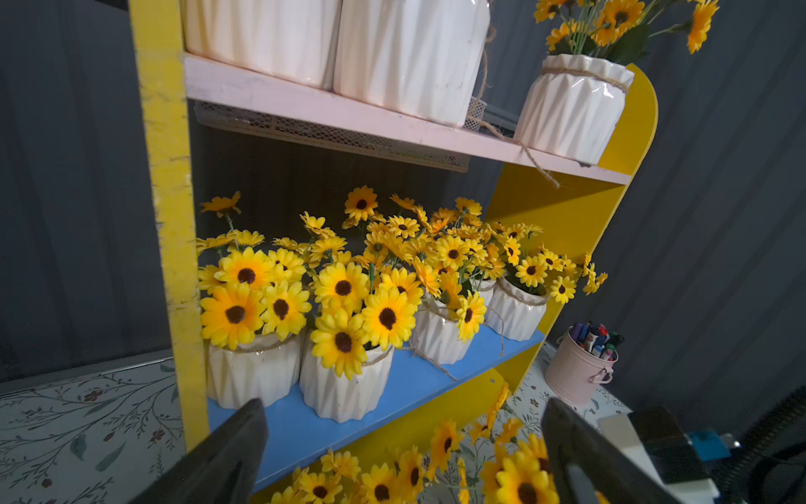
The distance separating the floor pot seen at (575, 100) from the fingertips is 29 centimetres.
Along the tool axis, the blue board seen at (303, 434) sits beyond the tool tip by 10 centimetres.
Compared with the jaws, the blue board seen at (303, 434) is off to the left.
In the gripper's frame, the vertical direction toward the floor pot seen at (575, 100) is up.
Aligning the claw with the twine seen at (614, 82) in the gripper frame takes 19 centimetres right and 10 centimetres up.
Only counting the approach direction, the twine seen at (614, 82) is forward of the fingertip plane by 23 centimetres.
